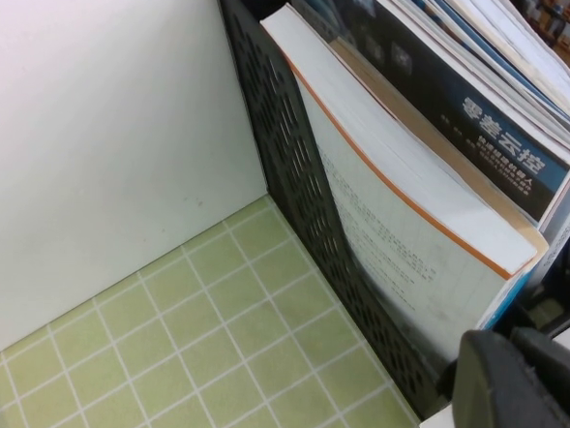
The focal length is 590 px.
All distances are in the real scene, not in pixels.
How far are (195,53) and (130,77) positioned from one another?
0.05 m

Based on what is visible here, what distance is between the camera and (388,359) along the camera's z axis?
487mm

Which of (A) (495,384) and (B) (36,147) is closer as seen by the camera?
(A) (495,384)

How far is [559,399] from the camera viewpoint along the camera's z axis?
87 millimetres

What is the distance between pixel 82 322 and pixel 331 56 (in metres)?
0.40

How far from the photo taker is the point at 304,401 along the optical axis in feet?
1.68

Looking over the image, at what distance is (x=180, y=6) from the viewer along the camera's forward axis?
0.35 m

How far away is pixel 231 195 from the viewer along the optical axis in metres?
0.57

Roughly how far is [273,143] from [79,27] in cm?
16.2

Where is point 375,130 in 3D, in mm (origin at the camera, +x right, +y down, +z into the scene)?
(42, -39, 279)

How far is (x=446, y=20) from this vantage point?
10.58 inches

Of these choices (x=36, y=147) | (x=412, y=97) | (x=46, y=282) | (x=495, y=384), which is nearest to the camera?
(x=495, y=384)

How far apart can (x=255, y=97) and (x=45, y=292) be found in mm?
274

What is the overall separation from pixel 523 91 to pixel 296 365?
1.141ft

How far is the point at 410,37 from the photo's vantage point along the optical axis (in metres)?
0.28

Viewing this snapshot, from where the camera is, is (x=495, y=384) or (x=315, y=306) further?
(x=315, y=306)

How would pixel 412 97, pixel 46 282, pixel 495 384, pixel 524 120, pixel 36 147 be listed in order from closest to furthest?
pixel 495 384 → pixel 524 120 → pixel 412 97 → pixel 36 147 → pixel 46 282

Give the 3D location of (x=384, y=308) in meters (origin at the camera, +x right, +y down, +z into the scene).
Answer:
(0.075, 0.071, 0.444)

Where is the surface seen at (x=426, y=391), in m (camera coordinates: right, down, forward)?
(0.102, 0.129, 0.428)

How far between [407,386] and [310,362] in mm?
93

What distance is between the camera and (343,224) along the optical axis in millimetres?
397

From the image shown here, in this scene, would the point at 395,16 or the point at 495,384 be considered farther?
the point at 395,16

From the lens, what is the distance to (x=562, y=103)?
0.25 meters
